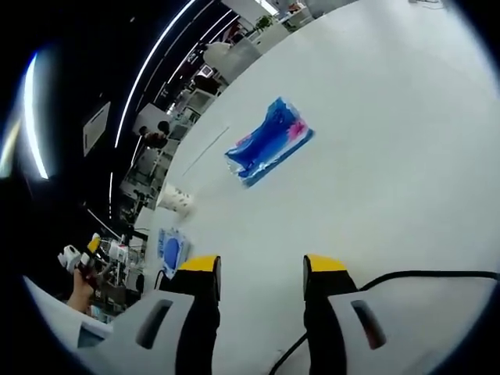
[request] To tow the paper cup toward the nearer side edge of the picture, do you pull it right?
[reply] no
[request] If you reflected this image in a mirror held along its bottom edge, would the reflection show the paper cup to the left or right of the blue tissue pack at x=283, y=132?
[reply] left
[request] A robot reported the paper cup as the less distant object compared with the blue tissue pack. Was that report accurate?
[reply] no
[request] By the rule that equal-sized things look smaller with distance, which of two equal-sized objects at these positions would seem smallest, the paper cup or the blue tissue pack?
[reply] the paper cup
